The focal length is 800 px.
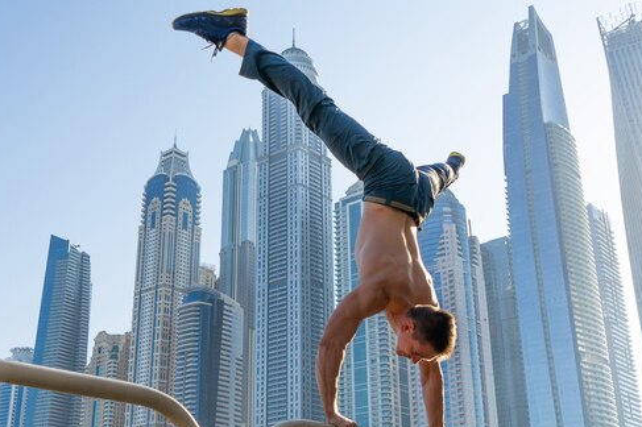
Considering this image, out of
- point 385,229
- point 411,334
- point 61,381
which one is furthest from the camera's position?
point 385,229

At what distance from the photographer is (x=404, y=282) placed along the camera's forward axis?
14.6 ft

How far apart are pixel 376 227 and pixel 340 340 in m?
0.95

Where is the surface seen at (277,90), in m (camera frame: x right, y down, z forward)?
(-0.31, -0.89, 5.78)

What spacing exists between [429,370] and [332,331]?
92 cm

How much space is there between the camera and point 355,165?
16.9ft

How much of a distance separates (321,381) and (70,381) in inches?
75.7

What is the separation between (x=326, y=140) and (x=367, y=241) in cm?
93

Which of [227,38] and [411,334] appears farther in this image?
[227,38]

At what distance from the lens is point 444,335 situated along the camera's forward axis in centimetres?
399

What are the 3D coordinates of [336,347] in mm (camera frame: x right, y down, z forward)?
(80, 675, 4045)

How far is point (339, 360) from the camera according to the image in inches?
161

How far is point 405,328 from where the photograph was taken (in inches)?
161

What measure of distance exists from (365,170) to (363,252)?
65 centimetres

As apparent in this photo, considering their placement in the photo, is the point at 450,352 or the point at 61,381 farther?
the point at 450,352

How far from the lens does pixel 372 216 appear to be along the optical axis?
4862mm

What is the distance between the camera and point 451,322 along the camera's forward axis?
13.3 ft

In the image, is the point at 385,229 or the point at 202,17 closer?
the point at 385,229

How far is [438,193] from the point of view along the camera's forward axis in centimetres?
573

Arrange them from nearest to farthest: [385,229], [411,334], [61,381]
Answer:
[61,381], [411,334], [385,229]

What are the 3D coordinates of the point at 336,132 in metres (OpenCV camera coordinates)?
(0.10, -0.53, 5.25)

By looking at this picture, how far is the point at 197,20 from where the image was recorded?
6348 millimetres

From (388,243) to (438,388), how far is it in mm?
903
